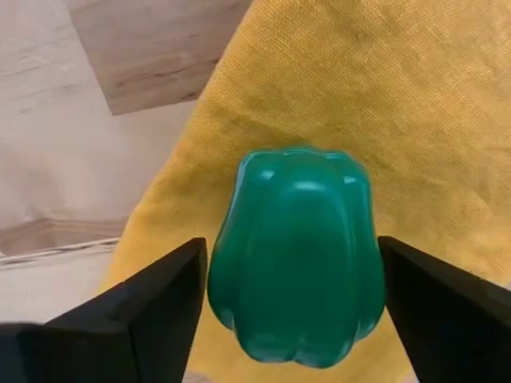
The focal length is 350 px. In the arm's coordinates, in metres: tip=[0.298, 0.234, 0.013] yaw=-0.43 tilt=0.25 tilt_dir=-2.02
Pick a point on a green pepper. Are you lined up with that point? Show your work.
Green pepper: at (295, 261)
Going straight down, the gripper lands at: (295, 252)
Error right in the image ≈ -0.002 m
Error up in the image ≈ 0.020 m, ignoring height (the point only appears below the landing spot because of the viewpoint)
Image right, in the arm's axes = (cos(yaw), sin(yaw)) = (cos(-0.43), sin(-0.43)) = (0.909, -0.417)
Image up, in the arm's axes = (-sin(yaw), cos(yaw)) = (0.417, 0.909)
Move = error right × image right + error up × image up = -0.002 × (0.909, -0.417) + 0.020 × (0.417, 0.909) = (0.007, 0.019) m
Goal = tip + move = (0.298, 0.234) + (0.007, 0.019) = (0.305, 0.253) m
Length of the move = √(0.007² + 0.019²) = 0.02025 m
Lined up (within 0.02 m)? 0.02025 ≥ 0.02, so no
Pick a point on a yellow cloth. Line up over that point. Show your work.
Yellow cloth: at (448, 117)
Going straight down, the gripper lands at: (295, 252)
Error right in the image ≈ 0.039 m
Error up in the image ≈ 0.042 m
Image right, in the arm's axes = (cos(yaw), sin(yaw)) = (cos(-0.43), sin(-0.43)) = (0.909, -0.417)
Image up, in the arm's axes = (-sin(yaw), cos(yaw)) = (0.417, 0.909)
Move = error right × image right + error up × image up = 0.039 × (0.909, -0.417) + 0.042 × (0.417, 0.909) = (0.053, 0.022) m
Goal = tip + move = (0.298, 0.234) + (0.053, 0.022) = (0.351, 0.256) m
Length of the move = √(0.053² + 0.022²) = 0.057 m
Lined up already (within 0.02 m)? 0.057 ≥ 0.02, so no
